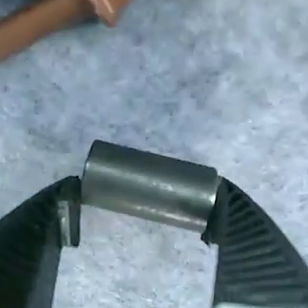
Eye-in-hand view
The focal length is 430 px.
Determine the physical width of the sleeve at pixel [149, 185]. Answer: approx. 1.7cm
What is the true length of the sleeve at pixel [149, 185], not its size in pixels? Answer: approx. 3.5cm
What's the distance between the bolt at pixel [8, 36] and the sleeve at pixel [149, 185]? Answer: approx. 5.3cm
